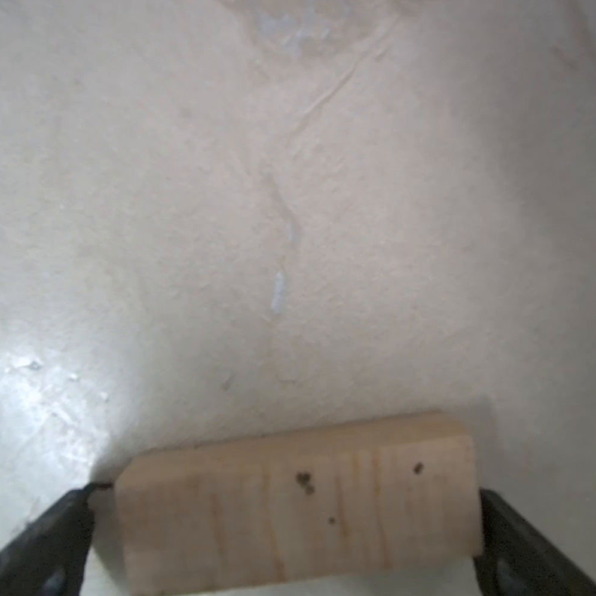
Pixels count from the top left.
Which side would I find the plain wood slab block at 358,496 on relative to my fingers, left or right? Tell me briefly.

Right, no doubt.

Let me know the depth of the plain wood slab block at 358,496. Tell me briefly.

Roughly 8.5 centimeters.

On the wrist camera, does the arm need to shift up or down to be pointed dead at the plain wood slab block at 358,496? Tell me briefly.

Up, in its own frame.

